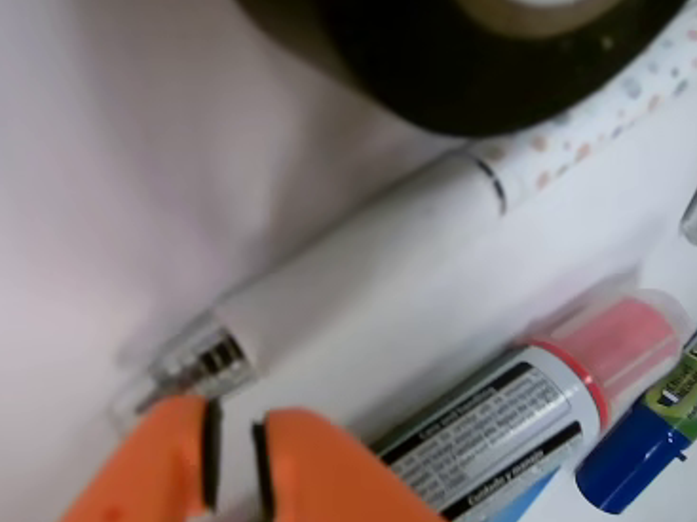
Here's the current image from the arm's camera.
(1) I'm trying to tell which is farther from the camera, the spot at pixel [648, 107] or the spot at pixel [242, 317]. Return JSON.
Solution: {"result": "spot at pixel [648, 107]"}
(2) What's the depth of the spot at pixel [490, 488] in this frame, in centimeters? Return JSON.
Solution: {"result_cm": 11.6}
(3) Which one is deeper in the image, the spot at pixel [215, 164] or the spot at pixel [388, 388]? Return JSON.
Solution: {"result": "spot at pixel [388, 388]"}
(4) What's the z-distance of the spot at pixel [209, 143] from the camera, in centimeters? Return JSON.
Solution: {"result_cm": 6.4}
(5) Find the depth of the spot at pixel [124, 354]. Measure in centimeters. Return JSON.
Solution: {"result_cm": 7.2}
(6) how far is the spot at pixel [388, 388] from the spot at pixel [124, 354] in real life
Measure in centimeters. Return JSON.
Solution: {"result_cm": 5.5}
